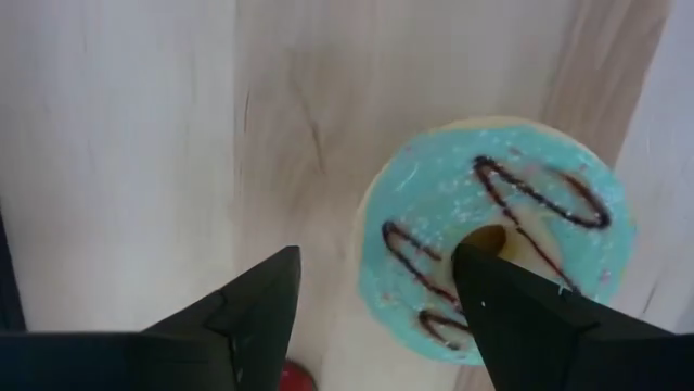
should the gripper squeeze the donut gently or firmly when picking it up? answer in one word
gently

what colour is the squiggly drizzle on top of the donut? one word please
brown

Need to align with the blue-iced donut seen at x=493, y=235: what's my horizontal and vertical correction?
3.3 centimeters right, then 0.9 centimeters up

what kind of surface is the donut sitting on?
a light wood-look surface

